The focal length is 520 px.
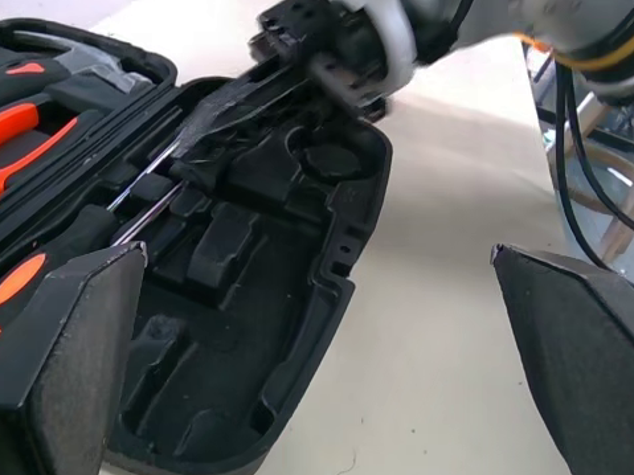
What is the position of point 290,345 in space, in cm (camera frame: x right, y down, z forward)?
(-1.1, 4.2, 20.4)

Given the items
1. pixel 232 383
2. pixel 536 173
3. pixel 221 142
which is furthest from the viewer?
pixel 536 173

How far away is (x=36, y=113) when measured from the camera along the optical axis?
273 mm

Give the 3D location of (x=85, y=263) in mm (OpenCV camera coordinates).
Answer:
(-37, 4, 80)

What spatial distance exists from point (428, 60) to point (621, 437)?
8.93 inches

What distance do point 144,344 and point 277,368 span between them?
49 millimetres

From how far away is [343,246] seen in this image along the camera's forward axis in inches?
9.63

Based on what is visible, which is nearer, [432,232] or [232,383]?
[232,383]

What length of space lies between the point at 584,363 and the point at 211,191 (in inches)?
8.00

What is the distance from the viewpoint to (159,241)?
22.5cm

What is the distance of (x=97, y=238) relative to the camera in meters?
0.217

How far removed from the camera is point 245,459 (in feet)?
0.527

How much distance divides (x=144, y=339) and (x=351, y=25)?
0.540 feet

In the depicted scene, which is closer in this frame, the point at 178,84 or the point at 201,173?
the point at 201,173

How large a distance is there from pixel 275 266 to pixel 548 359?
16.5 cm

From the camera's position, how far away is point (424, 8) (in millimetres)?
245

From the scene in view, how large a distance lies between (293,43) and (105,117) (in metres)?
0.112

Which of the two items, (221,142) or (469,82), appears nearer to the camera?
(221,142)

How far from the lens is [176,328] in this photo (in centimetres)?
19.0

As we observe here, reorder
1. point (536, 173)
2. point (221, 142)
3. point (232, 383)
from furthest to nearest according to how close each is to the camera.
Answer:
1. point (536, 173)
2. point (221, 142)
3. point (232, 383)

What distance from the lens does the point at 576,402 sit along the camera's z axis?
78mm

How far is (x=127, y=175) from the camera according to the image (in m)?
0.249

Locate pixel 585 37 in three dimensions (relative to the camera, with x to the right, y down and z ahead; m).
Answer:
(0.136, -0.102, 0.269)
